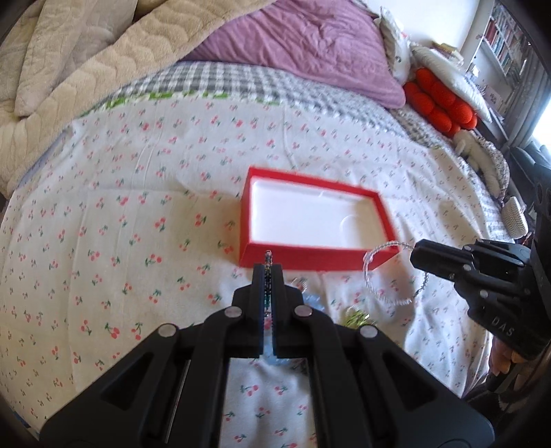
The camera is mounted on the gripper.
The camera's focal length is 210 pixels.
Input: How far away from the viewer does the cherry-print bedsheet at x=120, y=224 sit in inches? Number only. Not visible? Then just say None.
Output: 7.8
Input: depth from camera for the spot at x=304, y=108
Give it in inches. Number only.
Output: 14.5
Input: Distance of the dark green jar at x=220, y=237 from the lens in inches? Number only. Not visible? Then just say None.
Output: None
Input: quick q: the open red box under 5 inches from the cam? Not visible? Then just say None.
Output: Nope.
